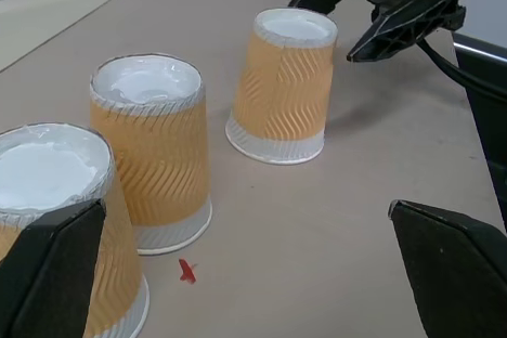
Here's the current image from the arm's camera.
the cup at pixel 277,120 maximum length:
10.4 cm
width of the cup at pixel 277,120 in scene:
6.1 cm
